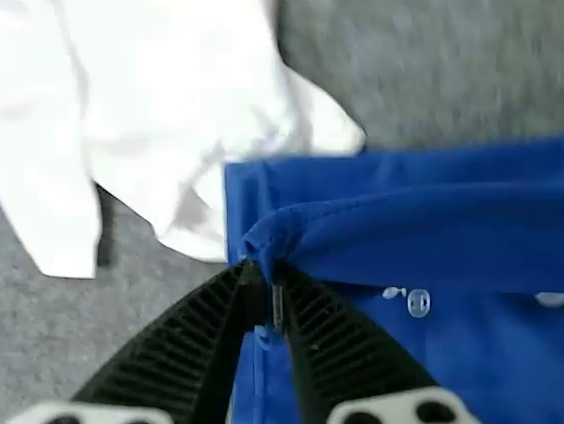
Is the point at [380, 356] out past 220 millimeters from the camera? No.
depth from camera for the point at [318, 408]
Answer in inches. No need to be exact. 3 inches.
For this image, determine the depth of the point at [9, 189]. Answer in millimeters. 247 millimeters.
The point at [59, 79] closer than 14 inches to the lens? Yes.
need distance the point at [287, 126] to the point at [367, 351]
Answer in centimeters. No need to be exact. 14 centimeters.
